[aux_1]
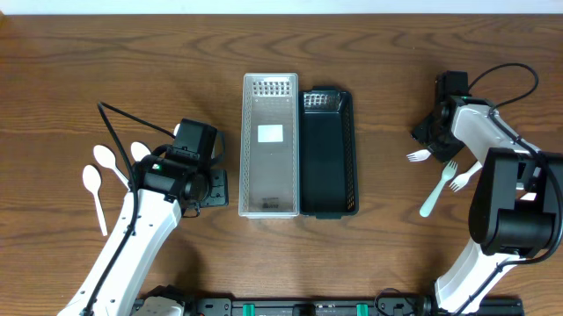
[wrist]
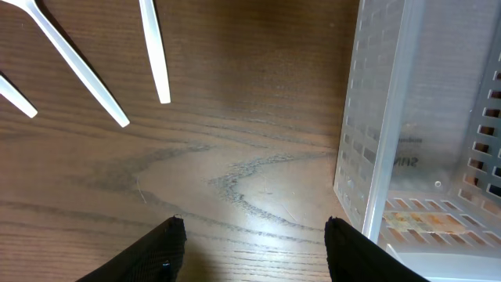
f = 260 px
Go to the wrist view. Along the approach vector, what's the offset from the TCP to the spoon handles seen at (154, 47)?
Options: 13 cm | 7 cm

13 cm

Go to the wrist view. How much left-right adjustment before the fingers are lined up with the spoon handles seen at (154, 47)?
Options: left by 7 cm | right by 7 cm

left by 7 cm

